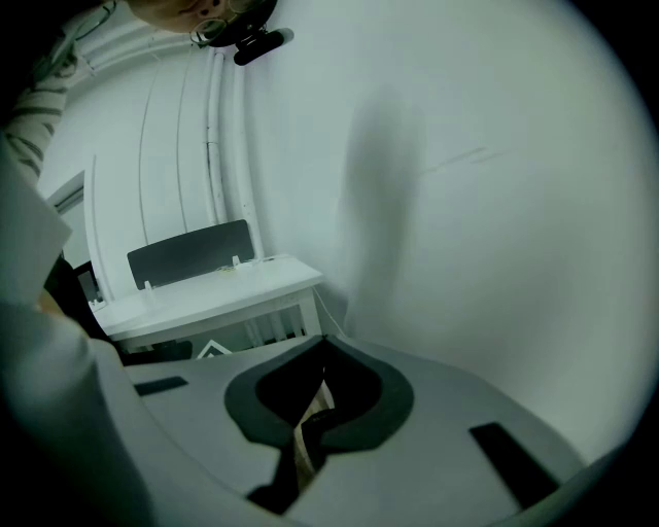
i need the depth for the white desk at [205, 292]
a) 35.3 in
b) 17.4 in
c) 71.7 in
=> b)
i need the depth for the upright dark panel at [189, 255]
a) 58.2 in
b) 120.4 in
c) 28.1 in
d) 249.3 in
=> c)
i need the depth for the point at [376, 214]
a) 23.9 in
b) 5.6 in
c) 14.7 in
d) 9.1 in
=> c)
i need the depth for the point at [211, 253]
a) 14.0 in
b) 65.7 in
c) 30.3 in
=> c)
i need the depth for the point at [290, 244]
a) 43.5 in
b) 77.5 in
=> a)
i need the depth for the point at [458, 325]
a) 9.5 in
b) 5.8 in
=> a)
